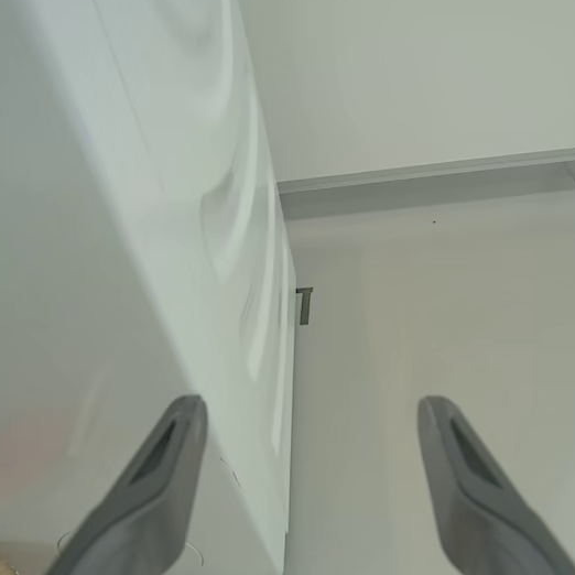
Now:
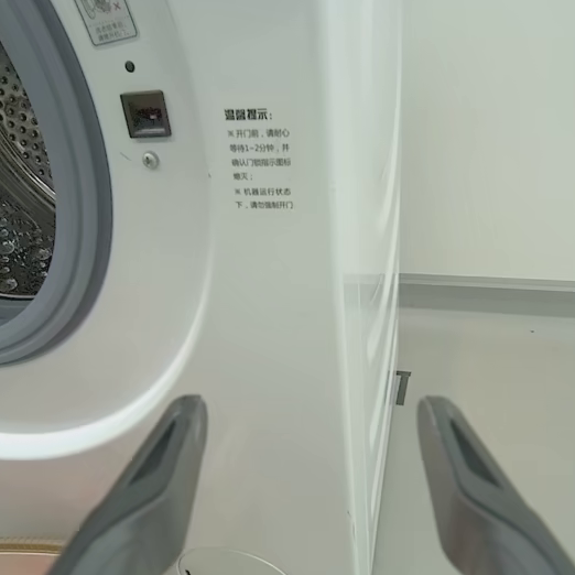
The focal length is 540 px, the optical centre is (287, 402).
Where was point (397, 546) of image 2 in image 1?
[314, 478]
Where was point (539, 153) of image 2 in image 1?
[404, 15]
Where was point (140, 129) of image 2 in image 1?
out of view
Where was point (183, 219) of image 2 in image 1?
out of view
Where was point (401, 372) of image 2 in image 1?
[302, 290]
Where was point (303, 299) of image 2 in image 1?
[57, 198]
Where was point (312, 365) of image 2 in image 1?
[106, 288]
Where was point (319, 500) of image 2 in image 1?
hidden
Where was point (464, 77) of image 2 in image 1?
out of view
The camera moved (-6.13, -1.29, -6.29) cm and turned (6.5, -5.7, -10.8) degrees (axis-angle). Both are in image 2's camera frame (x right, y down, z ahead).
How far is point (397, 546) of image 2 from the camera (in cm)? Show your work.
Same point in image 1: (314, 478)
Lens distortion: small
Corrected for the turn = (314, 478) rotated by (-6.5, 5.7, 10.8) degrees = (348, 551)
Shift in x = 348 - 397 = -49 px
Pixels from centre = 348 - 287 = 61 px
Depth = (focal length * move right - pixels from centre * move ahead) / shift = (540 * (-6.13) - 61 * (-6.29)) / (-49) = (-3310.2 - (-383.69)) / (-49) = -2926.51 / (-49) = 59.7 cm
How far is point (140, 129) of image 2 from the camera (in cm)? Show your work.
Same point in image 1: out of view, so can't triangulate
Depth by eye ≈ 26.5 cm
